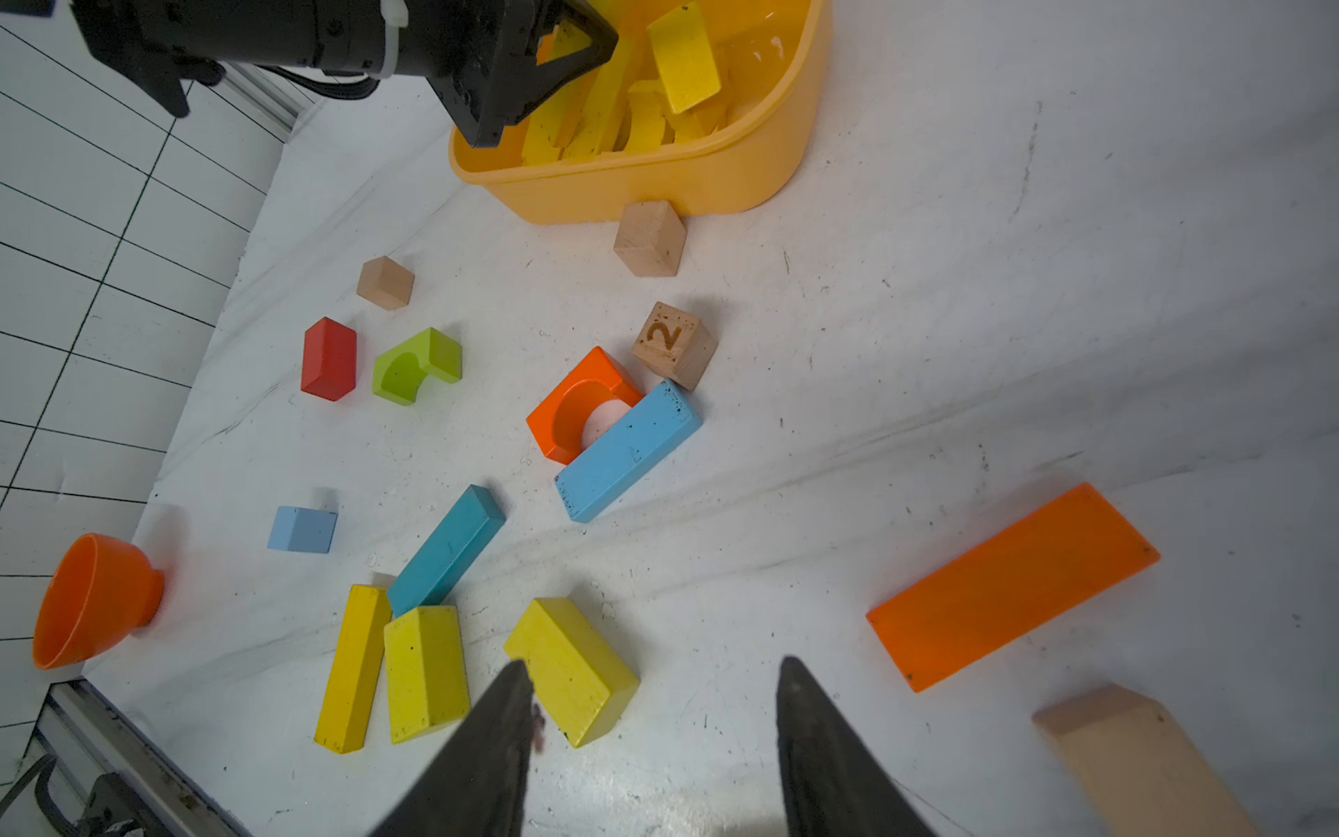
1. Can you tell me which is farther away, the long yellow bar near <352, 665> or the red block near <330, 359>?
red block
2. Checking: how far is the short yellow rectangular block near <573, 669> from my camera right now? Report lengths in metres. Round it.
0.22
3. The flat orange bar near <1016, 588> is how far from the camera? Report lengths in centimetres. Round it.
17
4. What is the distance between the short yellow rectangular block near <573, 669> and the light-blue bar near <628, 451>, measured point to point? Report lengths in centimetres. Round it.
10
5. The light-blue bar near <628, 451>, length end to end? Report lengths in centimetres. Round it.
9
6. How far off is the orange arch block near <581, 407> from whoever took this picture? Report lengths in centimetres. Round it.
28
